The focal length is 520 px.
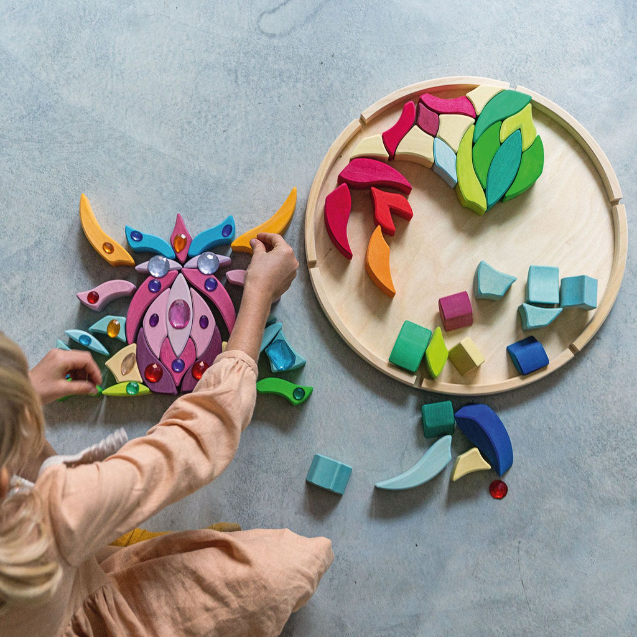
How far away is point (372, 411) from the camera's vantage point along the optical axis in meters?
0.90

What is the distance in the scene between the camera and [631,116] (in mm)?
962

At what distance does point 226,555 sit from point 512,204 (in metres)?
0.73

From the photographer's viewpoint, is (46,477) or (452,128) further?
(452,128)

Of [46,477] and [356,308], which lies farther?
[356,308]

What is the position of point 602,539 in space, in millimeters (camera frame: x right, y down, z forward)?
(490, 380, 896)

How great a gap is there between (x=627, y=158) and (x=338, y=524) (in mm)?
841

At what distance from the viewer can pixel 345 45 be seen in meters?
0.96

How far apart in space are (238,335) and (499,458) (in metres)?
0.48

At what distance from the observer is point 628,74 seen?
97cm

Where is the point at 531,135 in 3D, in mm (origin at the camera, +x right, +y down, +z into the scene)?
(369, -317, 900)

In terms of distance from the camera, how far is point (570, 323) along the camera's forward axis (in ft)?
2.96

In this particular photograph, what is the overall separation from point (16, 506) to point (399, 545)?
61cm

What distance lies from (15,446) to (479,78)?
2.94 feet

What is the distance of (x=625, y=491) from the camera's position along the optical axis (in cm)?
90

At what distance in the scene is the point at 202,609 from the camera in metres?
0.68

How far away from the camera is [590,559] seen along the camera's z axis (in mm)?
892

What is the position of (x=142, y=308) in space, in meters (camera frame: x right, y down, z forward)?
(-0.30, -0.02, 0.89)

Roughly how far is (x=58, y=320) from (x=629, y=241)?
1033 mm

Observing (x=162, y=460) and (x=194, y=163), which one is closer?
(x=162, y=460)

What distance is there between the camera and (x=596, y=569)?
2.92 ft
